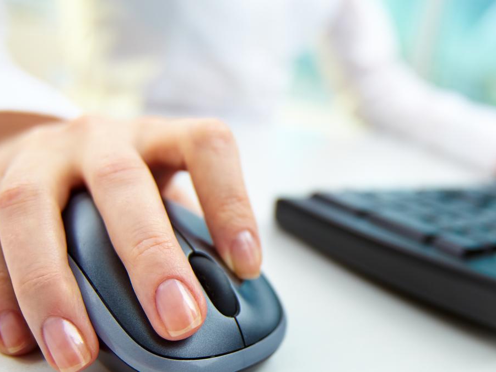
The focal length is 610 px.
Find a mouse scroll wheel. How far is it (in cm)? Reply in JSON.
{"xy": [215, 285], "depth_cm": 15.2}
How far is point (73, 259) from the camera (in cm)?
14.6
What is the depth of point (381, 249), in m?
0.200
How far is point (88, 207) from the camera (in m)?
0.160
